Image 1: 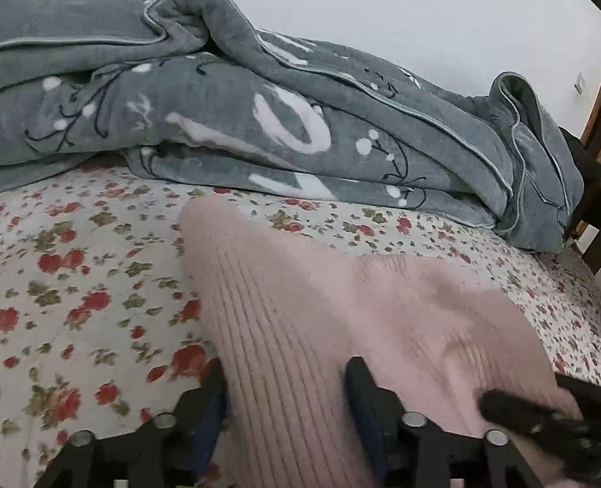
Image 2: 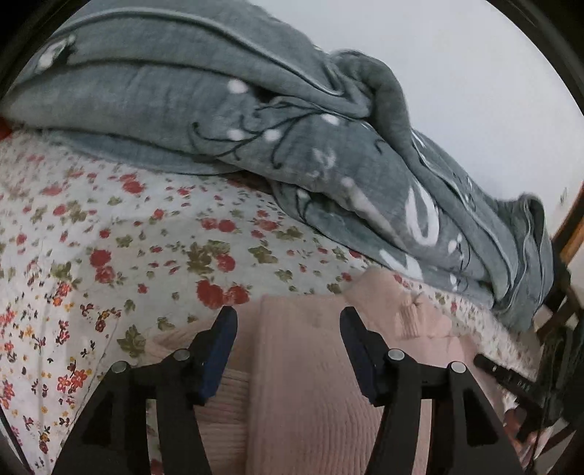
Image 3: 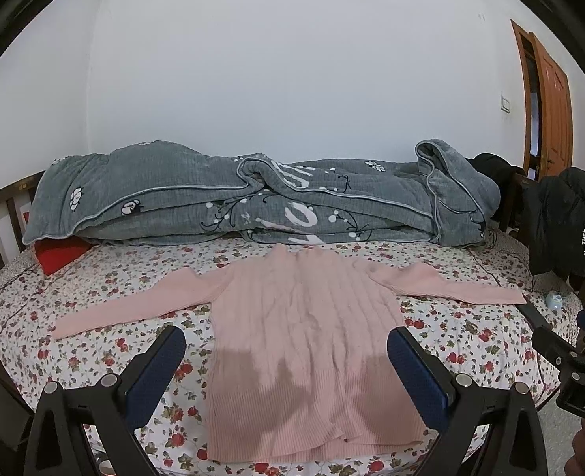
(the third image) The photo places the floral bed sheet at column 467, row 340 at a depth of 314 mm.
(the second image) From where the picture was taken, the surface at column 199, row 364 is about 71 mm away.
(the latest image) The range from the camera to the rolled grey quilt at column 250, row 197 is 692 mm.
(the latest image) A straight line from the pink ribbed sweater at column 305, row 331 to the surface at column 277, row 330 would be 47 mm long.
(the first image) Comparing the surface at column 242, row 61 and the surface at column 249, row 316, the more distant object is the surface at column 242, row 61.
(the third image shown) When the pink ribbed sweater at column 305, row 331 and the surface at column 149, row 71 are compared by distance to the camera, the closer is the pink ribbed sweater at column 305, row 331.
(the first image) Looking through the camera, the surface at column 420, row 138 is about 346 mm away.
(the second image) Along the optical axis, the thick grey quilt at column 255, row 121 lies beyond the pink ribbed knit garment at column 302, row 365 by 62 mm.
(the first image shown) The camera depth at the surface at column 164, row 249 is 210 mm.
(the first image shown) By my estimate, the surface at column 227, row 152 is 292 mm from the camera.
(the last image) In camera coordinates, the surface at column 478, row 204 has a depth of 642 mm.
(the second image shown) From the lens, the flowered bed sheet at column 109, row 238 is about 137 mm away.
